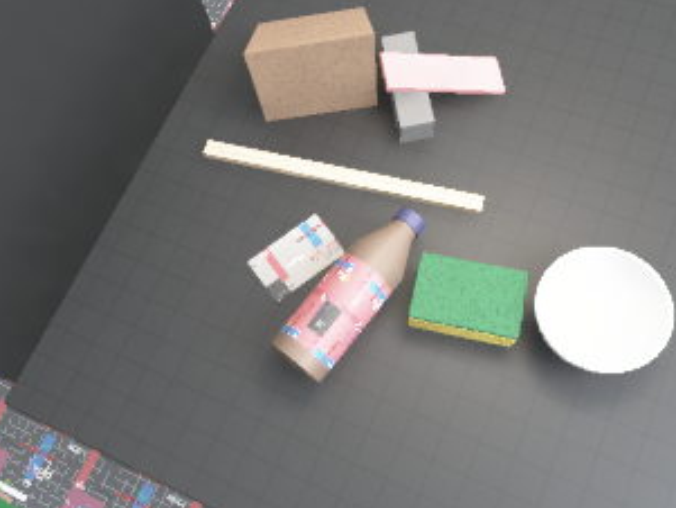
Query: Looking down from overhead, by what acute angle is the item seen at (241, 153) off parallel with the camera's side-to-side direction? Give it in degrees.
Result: approximately 16°
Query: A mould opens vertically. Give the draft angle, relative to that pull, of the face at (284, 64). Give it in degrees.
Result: approximately 0°
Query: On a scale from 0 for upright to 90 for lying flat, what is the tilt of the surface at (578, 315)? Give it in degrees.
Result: approximately 90°
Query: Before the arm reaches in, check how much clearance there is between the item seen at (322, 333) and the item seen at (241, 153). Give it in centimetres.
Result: approximately 3.0 centimeters
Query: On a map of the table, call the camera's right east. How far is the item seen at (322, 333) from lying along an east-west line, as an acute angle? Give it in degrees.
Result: approximately 51°
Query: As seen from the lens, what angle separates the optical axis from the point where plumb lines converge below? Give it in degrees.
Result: approximately 22°
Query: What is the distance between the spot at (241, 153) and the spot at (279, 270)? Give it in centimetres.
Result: approximately 13.8 centimeters
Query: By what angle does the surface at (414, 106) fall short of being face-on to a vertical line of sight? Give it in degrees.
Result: approximately 0°
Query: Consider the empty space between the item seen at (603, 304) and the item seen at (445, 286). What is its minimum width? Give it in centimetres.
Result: approximately 0.9 centimeters
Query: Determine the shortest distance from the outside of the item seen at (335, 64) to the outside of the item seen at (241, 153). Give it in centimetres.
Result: approximately 4.1 centimeters
